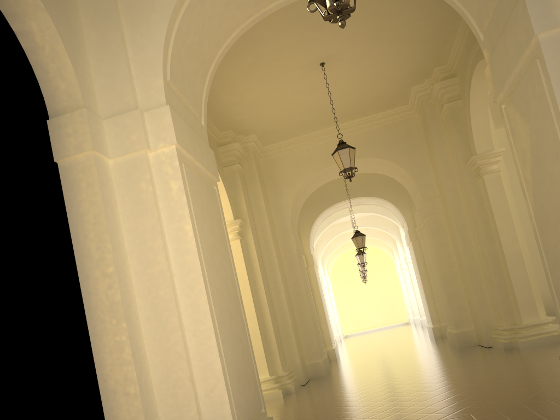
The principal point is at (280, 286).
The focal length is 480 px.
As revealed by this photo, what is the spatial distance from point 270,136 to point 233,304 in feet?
27.3

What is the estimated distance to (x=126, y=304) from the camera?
4.64 m

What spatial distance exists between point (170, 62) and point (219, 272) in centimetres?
236

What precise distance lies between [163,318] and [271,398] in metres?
6.51

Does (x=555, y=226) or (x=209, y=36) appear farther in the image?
(x=209, y=36)

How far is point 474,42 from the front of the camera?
8.99m

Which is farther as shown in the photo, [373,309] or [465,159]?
[373,309]

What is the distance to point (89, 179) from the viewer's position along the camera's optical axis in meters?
4.69

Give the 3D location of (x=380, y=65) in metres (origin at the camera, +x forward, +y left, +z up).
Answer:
(10.40, -2.19, 4.80)

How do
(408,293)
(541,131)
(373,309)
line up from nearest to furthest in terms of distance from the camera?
(541,131), (408,293), (373,309)

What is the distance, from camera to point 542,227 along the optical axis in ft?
17.4

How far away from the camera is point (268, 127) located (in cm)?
1224

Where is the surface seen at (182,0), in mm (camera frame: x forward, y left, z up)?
(5129, 1046, 3065)

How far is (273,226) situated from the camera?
1312 centimetres

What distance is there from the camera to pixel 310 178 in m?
13.5

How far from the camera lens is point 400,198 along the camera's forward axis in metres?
17.3

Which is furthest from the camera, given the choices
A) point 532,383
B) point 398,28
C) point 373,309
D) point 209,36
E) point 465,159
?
point 373,309

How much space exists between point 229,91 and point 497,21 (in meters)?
6.09

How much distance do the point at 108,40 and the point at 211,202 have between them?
2.02m

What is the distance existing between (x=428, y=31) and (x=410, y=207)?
324 inches

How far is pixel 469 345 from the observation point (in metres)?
12.3

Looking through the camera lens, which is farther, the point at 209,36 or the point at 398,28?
the point at 398,28

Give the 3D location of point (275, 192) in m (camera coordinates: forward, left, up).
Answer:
(13.51, 0.12, 2.66)
